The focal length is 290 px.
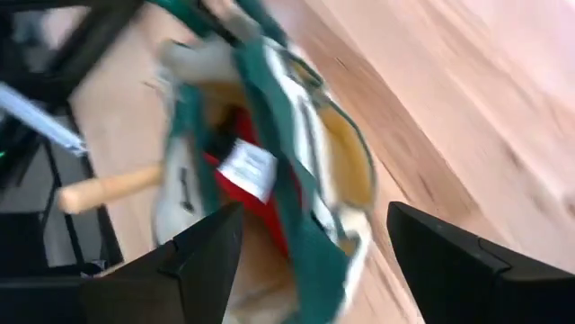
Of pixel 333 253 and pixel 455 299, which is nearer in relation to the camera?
pixel 455 299

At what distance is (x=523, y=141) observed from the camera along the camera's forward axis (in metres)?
0.22

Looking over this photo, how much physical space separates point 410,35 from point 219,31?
0.18 meters

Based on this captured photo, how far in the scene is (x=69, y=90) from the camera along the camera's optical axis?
0.47 m

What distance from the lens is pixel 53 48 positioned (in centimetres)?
49.6

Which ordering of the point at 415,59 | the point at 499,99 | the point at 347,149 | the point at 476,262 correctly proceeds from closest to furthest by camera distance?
the point at 476,262, the point at 347,149, the point at 499,99, the point at 415,59

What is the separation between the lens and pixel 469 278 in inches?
2.55

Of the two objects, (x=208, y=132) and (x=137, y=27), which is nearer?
(x=208, y=132)

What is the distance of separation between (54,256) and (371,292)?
92.54 inches

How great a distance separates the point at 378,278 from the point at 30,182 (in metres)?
2.79

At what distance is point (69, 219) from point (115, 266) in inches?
77.26

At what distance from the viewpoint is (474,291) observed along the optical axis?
0.208 ft

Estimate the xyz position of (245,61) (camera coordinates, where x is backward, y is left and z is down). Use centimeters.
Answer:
(-15.7, 2.6, -5.5)

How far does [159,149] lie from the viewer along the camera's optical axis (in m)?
0.39

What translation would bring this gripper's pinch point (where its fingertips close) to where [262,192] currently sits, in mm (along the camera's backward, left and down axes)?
(-47, 27, -3)

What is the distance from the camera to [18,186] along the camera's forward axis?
2226 millimetres

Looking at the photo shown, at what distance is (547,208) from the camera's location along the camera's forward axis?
210 millimetres

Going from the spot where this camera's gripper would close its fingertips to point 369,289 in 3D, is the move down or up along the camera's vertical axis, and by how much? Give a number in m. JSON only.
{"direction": "down", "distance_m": 0.094}

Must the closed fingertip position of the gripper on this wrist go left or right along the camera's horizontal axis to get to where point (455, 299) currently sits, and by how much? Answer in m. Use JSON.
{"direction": "right", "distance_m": 0.028}

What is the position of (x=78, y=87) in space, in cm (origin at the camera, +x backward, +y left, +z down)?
(-47.5, 35.6, -12.4)

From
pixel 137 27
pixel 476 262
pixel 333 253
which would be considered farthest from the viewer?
pixel 137 27

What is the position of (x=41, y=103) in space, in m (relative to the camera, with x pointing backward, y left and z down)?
(-0.461, 0.404, -0.096)

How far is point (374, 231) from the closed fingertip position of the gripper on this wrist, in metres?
0.17

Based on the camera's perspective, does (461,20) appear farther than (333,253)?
Yes

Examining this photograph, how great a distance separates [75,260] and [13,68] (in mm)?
1907

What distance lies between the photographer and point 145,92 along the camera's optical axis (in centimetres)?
40.4

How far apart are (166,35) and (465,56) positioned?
1.186ft
